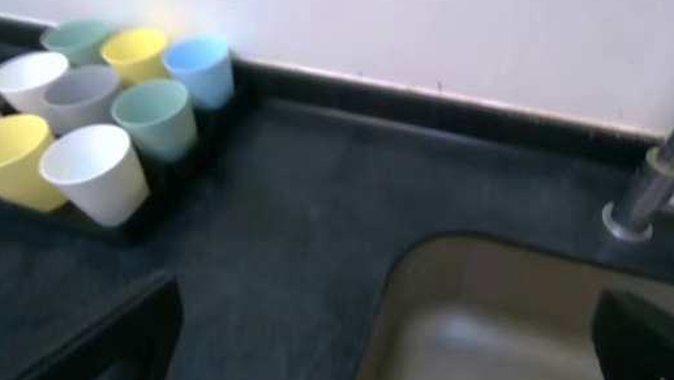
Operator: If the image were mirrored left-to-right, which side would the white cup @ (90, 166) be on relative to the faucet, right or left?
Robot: Right.
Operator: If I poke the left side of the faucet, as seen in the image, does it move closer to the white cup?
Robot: No.
